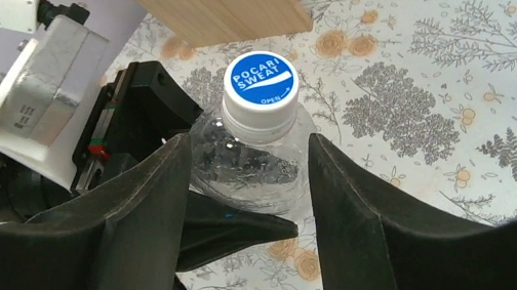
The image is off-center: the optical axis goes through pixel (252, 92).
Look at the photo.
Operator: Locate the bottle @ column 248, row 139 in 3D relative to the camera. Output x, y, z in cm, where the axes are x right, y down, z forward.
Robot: -0.2, 2.0, 16.8
